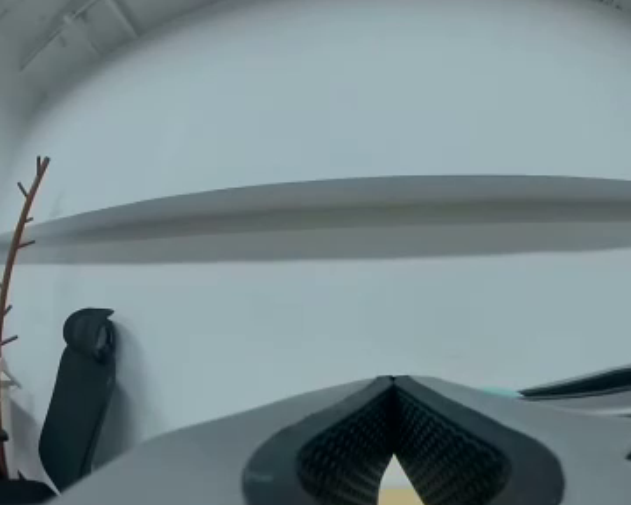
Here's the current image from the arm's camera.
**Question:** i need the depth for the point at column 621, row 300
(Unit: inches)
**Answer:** 17.5 inches

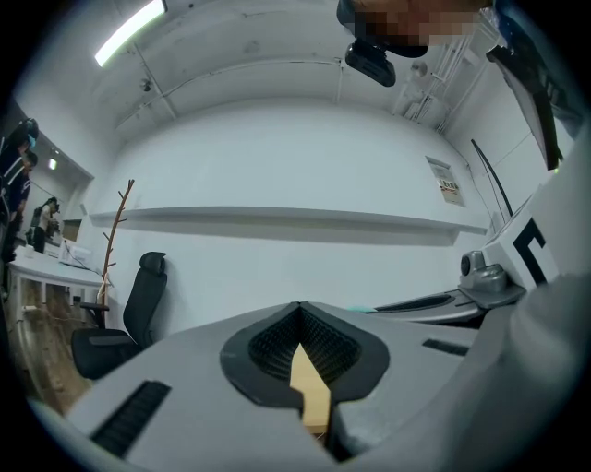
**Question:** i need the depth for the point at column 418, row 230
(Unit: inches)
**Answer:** 36.5 inches

